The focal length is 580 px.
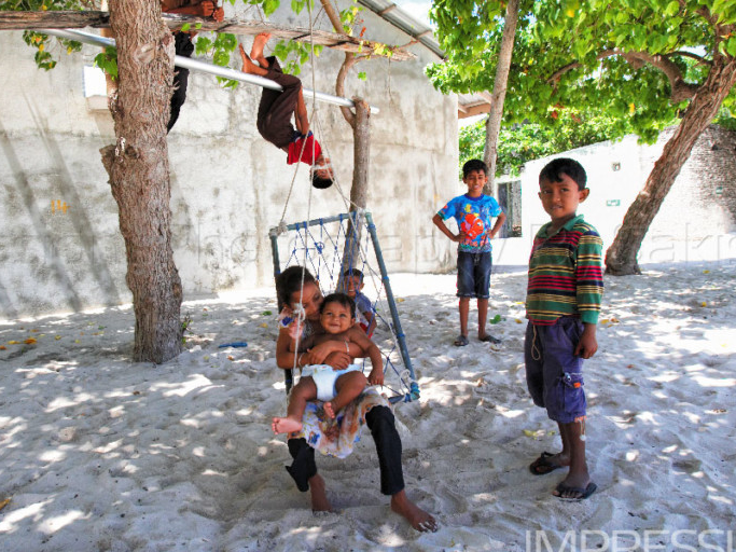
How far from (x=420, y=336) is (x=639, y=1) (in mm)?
2906

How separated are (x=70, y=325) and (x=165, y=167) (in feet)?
7.84

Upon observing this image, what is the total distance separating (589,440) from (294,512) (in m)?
1.46

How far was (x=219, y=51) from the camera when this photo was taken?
4.47 metres

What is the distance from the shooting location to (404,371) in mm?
3863

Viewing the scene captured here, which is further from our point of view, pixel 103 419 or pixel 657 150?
pixel 657 150

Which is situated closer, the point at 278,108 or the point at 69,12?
the point at 69,12

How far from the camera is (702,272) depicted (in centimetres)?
832

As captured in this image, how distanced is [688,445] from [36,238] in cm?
582

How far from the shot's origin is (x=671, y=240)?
15.3 m

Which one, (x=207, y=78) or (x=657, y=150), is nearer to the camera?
(x=207, y=78)

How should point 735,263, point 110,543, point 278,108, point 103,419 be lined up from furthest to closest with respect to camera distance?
point 735,263 → point 278,108 → point 103,419 → point 110,543

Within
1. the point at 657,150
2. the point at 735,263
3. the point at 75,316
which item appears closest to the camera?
the point at 75,316

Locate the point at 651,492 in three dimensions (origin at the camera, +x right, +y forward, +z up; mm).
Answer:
(1060, 2367, -818)

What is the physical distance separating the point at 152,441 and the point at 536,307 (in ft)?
6.34

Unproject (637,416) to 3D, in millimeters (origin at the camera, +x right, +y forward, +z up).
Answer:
(1326, 3099, -700)

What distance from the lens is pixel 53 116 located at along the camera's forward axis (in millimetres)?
5766

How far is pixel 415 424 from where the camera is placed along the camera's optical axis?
123 inches

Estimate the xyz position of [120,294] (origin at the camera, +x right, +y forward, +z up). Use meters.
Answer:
(-2.84, 6.34, -0.22)

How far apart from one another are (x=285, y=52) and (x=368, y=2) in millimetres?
4274

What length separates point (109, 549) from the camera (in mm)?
1940

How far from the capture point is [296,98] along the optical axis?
3649mm

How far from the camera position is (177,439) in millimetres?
2875
